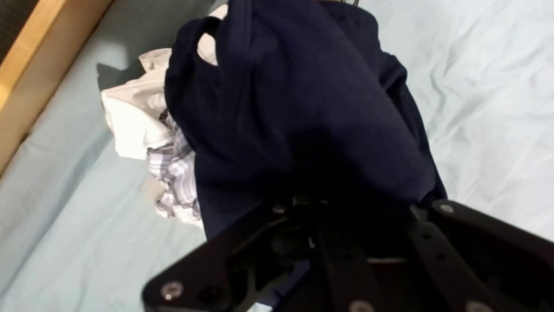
Input: Depth reading at the spot at <161, 46>?
Output: 0.470 m
Input: Which is closer to the camera if you compare the spot at <359, 96> and the spot at <477, 117>?
Output: the spot at <359, 96>
Input: Between the spot at <139, 261> and the spot at <81, 98>, which is at greater depth?
Output: the spot at <139, 261>
Input: Say the depth of the spot at <102, 60>.
Output: 0.453 m
Input: Compute the depth of the spot at <9, 32> in camera coordinates.
Output: 0.423 m
